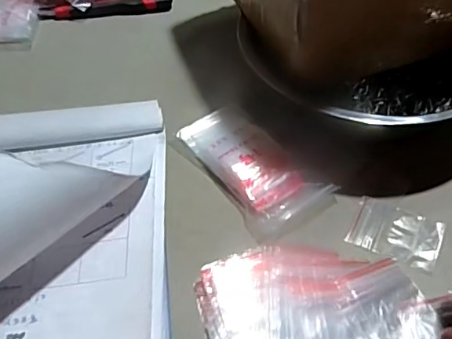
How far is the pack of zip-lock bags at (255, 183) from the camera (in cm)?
43.8
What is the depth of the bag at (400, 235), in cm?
39.9
